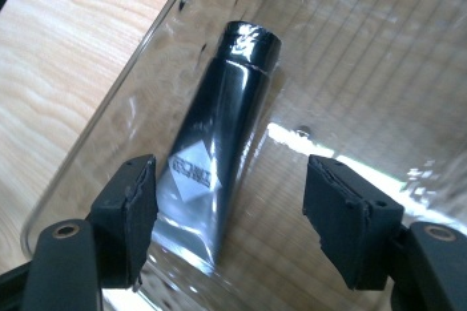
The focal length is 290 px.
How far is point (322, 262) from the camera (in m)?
0.163
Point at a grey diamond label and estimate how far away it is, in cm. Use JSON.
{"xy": [193, 168], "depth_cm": 17.0}
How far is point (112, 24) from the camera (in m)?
0.245
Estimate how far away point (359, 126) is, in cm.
16.9
